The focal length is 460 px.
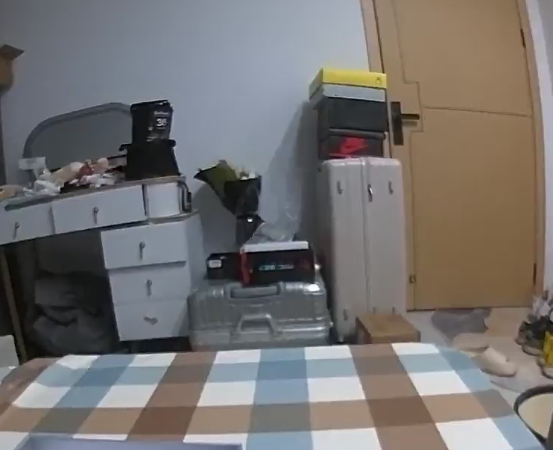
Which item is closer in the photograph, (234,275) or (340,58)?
(234,275)

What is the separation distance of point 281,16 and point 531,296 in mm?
1886

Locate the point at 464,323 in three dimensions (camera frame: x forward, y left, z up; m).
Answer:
(1.974, -0.876, -0.413)

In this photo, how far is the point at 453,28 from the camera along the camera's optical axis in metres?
2.083

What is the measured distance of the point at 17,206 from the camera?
170.8 centimetres

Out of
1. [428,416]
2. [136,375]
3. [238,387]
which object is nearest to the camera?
[428,416]

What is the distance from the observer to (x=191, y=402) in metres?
0.491

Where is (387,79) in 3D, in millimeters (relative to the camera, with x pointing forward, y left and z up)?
(2116, -530, 725)

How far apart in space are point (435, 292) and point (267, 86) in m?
1.286

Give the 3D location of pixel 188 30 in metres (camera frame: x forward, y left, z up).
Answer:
(2.089, 0.400, 0.975)

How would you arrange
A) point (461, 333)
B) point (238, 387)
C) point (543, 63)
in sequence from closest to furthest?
point (238, 387), point (461, 333), point (543, 63)

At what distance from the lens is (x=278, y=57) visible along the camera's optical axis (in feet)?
6.892

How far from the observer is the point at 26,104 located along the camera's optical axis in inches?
83.24

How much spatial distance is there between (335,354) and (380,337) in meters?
0.859

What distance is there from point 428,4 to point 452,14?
0.125 metres

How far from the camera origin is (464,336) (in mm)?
1810

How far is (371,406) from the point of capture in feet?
1.498

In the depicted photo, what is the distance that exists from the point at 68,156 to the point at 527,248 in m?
2.340

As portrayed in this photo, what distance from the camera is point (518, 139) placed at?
2124mm

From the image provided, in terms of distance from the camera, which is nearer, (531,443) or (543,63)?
(531,443)

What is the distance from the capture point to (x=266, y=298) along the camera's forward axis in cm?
148.0

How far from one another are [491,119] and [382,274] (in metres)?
1.112
